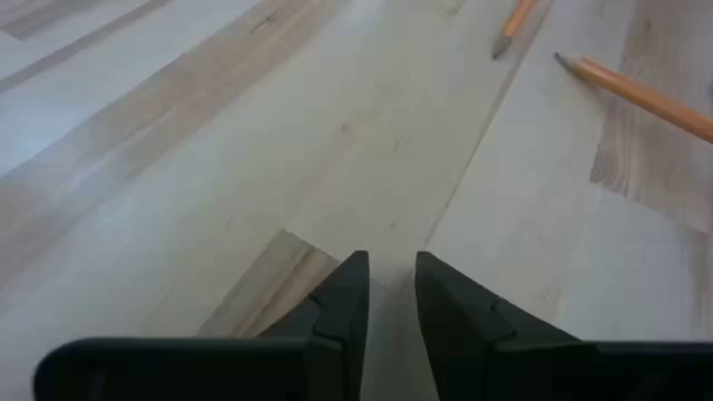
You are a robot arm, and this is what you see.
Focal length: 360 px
How far to the left or right of where the gripper is pointing is the orange wooden pencil at pixel (674, 111)? Roughly is fine. Say it as you would aloud. right twelve centimetres
How far forward is the orange wooden pencil at pixel (674, 111), measured from the fingertips along where the gripper points? Roughly is fine. Say it as you would aloud. five centimetres
In the gripper's own coordinates, how far up or down is the orange wooden pencil at pixel (674, 111) from its approach axis? Roughly is fine. Say it as you would aloud. up four centimetres
